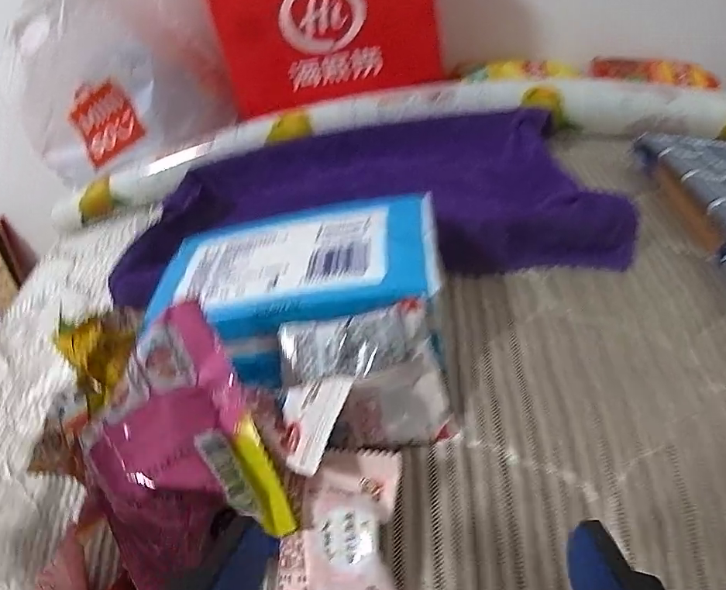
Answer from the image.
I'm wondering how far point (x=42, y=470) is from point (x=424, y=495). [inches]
My estimate is 7 in.
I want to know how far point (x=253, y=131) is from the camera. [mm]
The depth is 463 mm.
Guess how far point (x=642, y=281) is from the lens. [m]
Roughly 0.27 m from the viewpoint.
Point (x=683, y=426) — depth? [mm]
Its depth is about 182 mm.
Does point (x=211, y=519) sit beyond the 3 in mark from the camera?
yes
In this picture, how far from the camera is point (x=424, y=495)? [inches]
7 in from the camera.
